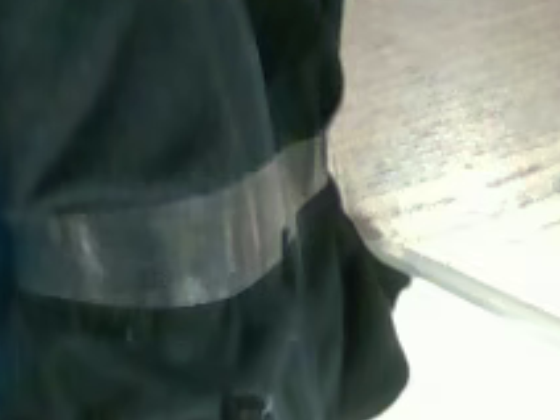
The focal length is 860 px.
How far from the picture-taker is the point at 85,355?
141 mm

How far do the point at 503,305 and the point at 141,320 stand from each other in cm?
16.3

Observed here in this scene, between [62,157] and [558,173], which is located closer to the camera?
[62,157]

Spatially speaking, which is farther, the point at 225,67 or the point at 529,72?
the point at 529,72

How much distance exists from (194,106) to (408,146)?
0.12m

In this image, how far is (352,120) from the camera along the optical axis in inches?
9.33

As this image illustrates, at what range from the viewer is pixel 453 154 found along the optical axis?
253 mm

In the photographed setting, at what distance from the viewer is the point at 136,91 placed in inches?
5.17

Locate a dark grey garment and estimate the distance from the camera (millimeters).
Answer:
(122,62), 129 millimeters

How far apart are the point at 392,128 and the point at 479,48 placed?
0.03 meters

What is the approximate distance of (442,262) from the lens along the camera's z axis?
0.26 m

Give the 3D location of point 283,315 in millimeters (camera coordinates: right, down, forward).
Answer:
(0, 18, 153)

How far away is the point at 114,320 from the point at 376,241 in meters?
0.12

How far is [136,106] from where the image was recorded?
0.432 ft

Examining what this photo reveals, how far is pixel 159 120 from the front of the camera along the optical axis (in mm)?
134

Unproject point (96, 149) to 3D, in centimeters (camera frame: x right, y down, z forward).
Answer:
(-2.9, -0.9, 13.1)

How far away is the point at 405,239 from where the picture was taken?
10.08 inches

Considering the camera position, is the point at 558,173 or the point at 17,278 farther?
the point at 558,173
